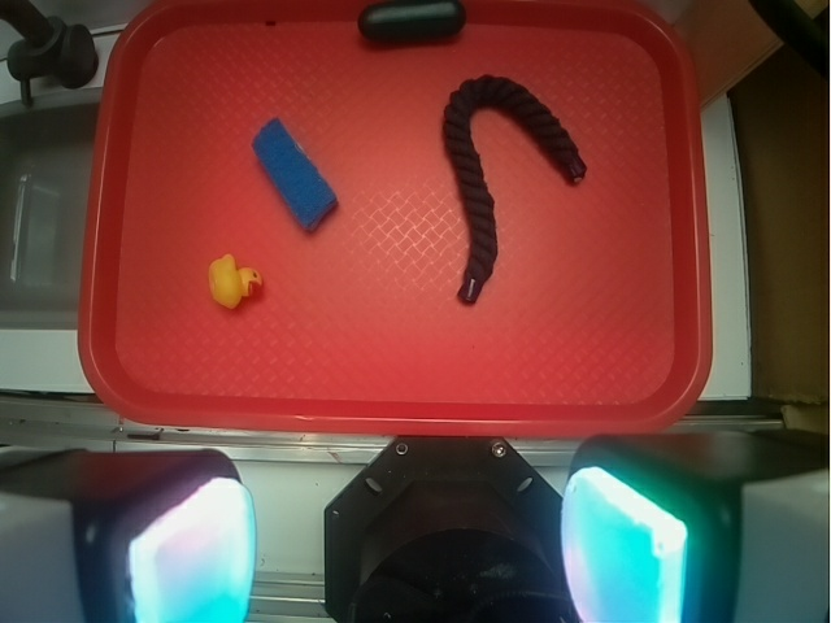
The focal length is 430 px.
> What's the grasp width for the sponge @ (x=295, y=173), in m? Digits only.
0.027
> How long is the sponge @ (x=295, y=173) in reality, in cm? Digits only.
7.3
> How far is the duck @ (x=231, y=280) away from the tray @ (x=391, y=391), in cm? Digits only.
12.3
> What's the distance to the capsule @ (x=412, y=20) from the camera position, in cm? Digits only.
28.2
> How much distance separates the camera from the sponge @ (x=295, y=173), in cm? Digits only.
26.9
